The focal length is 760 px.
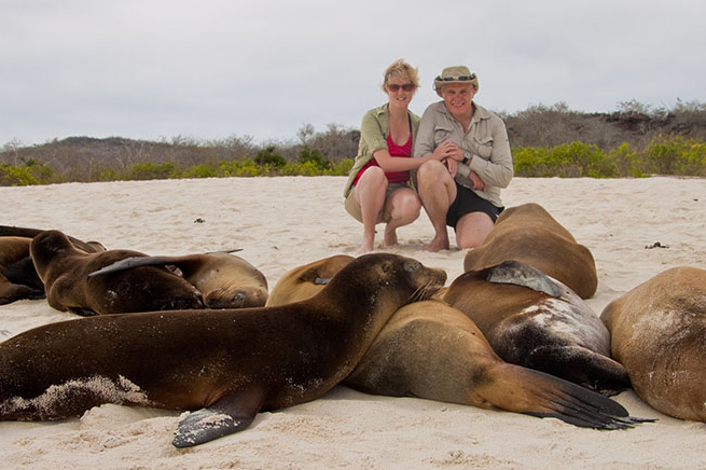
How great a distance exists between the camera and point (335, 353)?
3.62 metres

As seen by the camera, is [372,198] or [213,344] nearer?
[213,344]

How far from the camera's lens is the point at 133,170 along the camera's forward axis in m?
20.0

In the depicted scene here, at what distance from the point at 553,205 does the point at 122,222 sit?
6.30m

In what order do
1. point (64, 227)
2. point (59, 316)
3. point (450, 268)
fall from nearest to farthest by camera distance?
point (59, 316) < point (450, 268) < point (64, 227)

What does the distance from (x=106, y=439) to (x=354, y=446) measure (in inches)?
38.6

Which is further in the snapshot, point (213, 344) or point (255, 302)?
point (255, 302)

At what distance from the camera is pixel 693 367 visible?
319cm

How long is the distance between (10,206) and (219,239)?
4.63 m

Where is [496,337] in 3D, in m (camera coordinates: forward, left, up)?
(3.93, -0.74, -0.53)

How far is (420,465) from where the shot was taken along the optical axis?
2.72 m

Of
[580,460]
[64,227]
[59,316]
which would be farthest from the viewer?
[64,227]

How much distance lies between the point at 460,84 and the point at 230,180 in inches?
318

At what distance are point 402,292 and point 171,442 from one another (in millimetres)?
1574

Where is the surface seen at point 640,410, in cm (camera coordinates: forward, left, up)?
(339, -129, -79)

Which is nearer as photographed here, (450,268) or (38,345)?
(38,345)

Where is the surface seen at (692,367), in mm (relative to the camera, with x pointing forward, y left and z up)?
(3198, -1440, -560)

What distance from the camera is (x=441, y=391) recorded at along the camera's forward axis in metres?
3.57

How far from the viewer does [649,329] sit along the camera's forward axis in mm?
3579

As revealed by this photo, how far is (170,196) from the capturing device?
13.0m

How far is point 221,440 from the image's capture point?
2.98m

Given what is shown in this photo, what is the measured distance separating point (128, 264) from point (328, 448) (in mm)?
2672

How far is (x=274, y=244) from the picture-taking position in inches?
355
